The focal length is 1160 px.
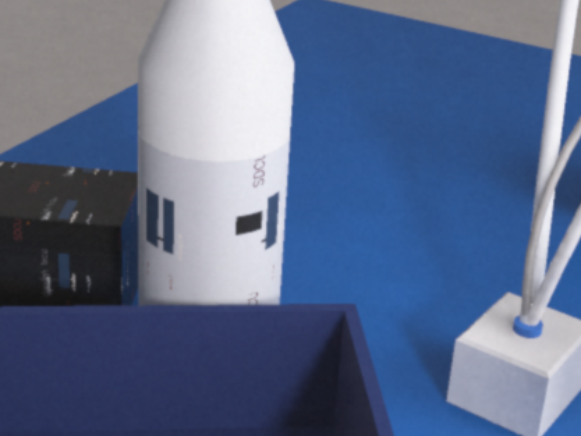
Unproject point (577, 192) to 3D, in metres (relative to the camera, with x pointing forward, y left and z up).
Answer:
(0.878, -0.215, 0.019)

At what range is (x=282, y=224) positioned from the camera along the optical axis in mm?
596

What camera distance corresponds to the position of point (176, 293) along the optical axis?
0.587m

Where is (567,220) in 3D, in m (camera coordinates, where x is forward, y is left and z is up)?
(0.838, -0.198, -0.002)

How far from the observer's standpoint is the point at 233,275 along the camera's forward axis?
0.581m

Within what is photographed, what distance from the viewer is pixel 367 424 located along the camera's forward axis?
52.2 cm

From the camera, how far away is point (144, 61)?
21.59 inches

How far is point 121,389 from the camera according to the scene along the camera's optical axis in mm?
587

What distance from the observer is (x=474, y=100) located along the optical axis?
1026 millimetres

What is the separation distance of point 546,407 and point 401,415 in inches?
3.00

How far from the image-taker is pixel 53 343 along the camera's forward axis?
569mm
